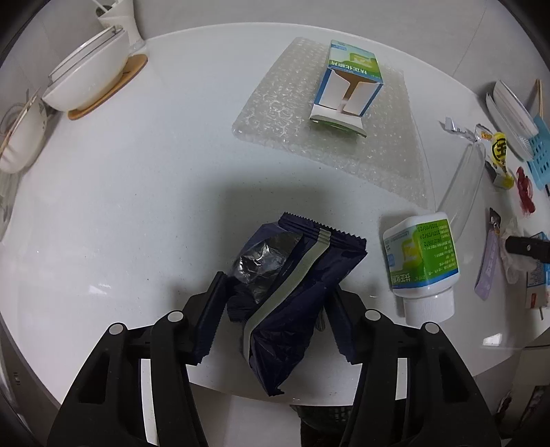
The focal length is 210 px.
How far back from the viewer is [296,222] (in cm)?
10.1

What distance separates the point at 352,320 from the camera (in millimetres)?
73

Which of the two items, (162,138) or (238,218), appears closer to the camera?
(238,218)

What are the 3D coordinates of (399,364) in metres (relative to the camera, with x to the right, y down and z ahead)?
(0.092, 0.101, 0.108)

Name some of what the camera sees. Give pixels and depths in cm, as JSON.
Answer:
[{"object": "white pill bottle", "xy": [421, 258], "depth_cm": 9.4}, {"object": "bubble wrap sheet", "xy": [309, 137], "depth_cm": 16.5}, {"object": "table", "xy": [137, 192], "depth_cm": 15.1}, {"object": "dark blue snack wrapper", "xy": [292, 292], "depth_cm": 9.0}, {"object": "green-and-white carton", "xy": [347, 82], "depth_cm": 13.4}]

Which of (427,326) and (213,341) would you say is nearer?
(427,326)

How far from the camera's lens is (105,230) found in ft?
0.461

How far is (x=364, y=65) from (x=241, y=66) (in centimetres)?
15.2

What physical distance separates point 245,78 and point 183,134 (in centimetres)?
10.1

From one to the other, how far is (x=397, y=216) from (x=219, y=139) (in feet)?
0.519

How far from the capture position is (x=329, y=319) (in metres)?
0.094

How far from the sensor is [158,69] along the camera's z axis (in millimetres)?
221

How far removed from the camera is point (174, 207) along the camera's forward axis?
0.146 m

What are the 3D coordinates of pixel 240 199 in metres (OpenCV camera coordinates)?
(-0.023, -0.019, 0.148)

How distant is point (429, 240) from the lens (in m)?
0.095

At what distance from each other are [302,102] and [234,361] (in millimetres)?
224

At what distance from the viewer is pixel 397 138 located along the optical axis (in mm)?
168

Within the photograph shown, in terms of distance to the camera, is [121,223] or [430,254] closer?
[430,254]
